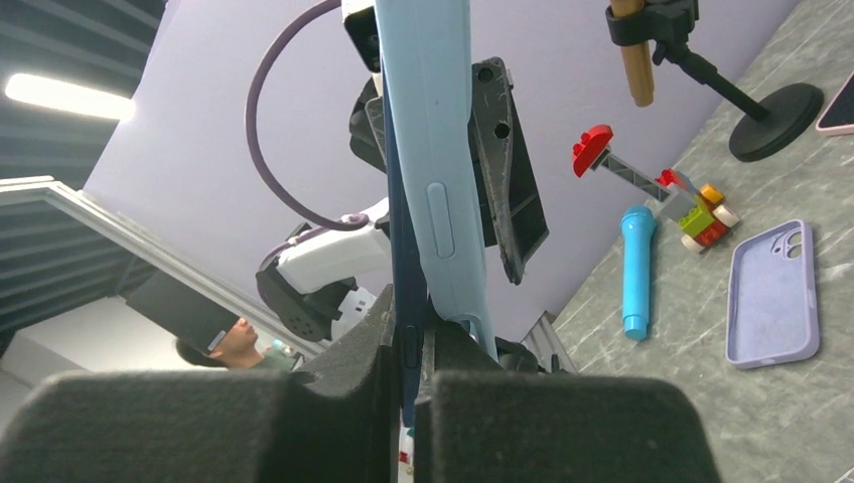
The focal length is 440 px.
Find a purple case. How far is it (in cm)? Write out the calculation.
Position in the image: (772, 314)
Opposite edges: (728, 297), (815, 291)
Size in pixels = sqrt((815 - 728)^2 + (297 - 291)^2) = 87 px
Physical size ≈ 7.8 cm
Depth = focal length * physical size / size in pixels = 440 * 7.8 / 87 = 39.4 cm
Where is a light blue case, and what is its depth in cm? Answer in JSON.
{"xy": [425, 35], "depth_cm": 7.4}
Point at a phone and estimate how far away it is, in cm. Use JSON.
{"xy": [834, 125], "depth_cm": 45.1}
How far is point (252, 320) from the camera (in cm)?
82.6
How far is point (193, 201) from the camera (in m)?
0.809
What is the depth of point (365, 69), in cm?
74.7
